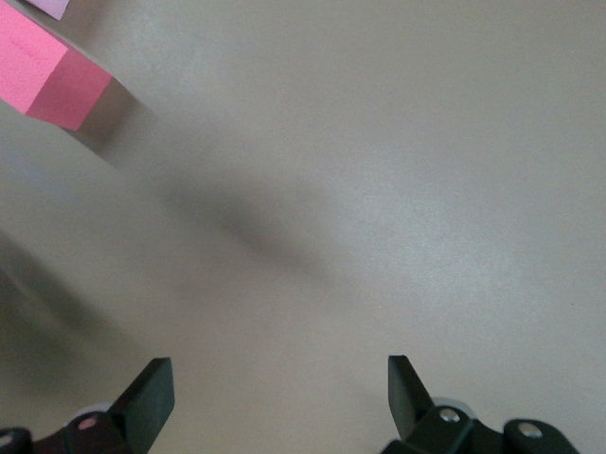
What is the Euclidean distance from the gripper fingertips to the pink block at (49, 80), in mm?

267

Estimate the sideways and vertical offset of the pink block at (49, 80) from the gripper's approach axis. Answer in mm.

left 177, then up 156

